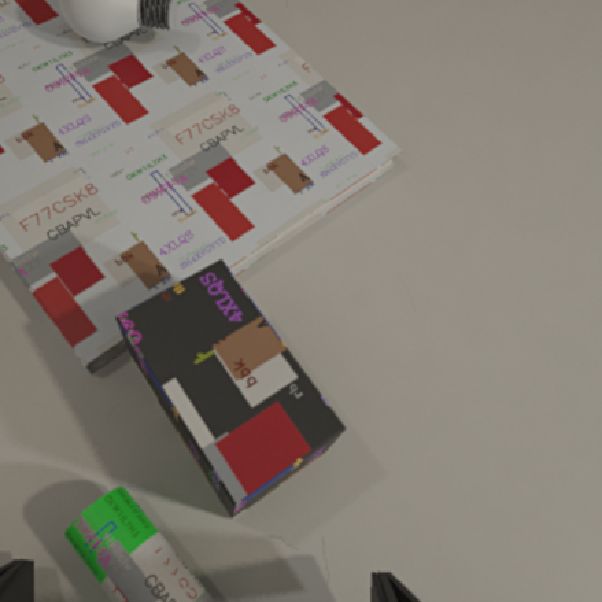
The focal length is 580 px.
The book located at (114, 119) has a depth from the camera of 23 cm.
The bulb located at (110, 3) has a depth from the camera of 23 cm.
Point (73, 4) has a depth from the camera of 23 cm.
Point (410, 235) has a depth from the camera of 24 cm.
The battery located at (162, 597) has a depth from the camera of 15 cm.
Point (586, 320) has a depth from the camera of 23 cm.
